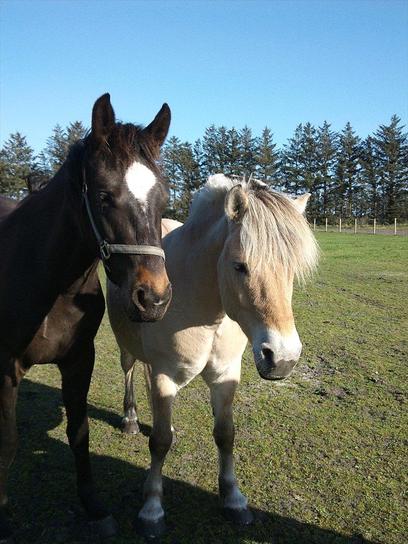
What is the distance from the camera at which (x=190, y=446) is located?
3.33m

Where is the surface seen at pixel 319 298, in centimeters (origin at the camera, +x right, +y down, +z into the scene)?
(275, 63, 867)

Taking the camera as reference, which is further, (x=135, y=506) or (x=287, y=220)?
(x=135, y=506)

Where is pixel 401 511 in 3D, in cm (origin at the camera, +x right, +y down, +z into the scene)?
(136, 165, 251)

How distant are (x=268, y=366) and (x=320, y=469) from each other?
5.72 feet

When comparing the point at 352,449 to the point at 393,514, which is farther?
the point at 352,449

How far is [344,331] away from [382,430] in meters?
2.94

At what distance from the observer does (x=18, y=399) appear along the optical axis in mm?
4281

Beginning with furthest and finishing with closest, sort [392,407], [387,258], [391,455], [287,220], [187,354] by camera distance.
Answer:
1. [387,258]
2. [392,407]
3. [391,455]
4. [187,354]
5. [287,220]

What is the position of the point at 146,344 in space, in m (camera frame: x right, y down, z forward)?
(-0.42, 0.53, 2.64)

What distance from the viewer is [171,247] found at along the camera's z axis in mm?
2770

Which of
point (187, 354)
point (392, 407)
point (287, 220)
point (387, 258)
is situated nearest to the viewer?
point (287, 220)

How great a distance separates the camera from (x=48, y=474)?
2.98 metres

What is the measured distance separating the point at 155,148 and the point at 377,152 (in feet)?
183

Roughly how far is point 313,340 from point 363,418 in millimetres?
2277

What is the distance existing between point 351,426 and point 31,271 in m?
3.17

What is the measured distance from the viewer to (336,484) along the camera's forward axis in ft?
9.12

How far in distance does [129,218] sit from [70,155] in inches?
23.3

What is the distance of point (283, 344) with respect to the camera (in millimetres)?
1795

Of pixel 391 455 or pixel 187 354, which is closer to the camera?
pixel 187 354

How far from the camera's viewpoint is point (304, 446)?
3258 mm

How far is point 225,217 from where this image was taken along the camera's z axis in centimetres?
222

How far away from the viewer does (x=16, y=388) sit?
2.27 meters
